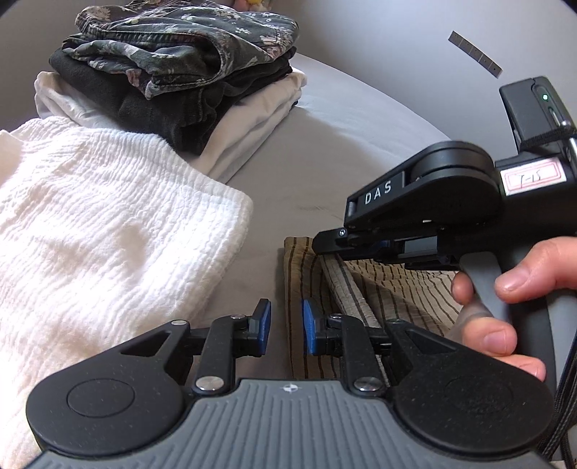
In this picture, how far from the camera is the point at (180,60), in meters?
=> Depth: 0.14 m.
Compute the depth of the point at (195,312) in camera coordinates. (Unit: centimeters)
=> Somewhere near 13 cm.
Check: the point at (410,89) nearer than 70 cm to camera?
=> no
